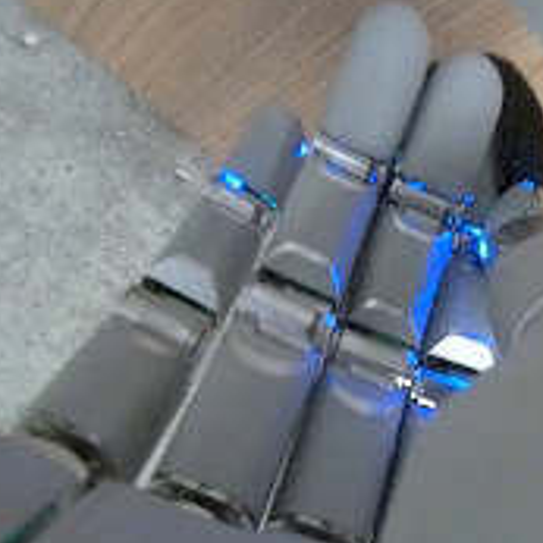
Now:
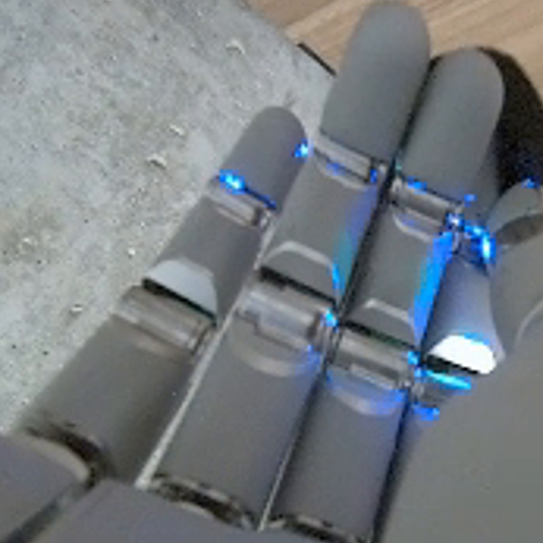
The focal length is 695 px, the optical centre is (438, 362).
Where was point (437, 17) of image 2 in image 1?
hidden
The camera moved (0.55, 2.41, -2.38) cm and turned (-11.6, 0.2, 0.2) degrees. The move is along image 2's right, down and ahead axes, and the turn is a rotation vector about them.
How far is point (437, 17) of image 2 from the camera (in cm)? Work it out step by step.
Same point in image 1: hidden, so can't triangulate
Depth by eye ~ 39.2 cm
